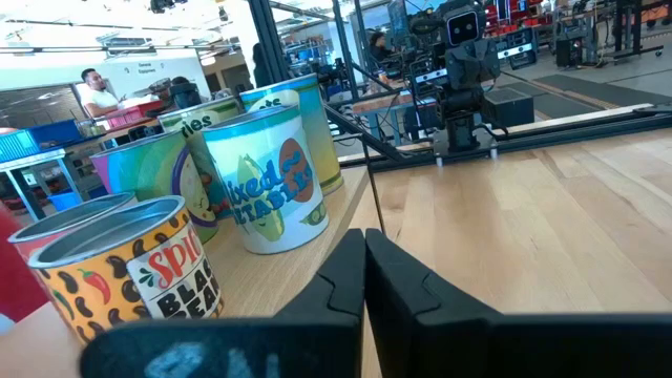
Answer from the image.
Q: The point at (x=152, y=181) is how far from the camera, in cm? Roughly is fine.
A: 23 centimeters.
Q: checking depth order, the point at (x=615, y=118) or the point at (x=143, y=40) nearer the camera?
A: The point at (x=615, y=118).
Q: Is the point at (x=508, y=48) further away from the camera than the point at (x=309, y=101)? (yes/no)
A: Yes.
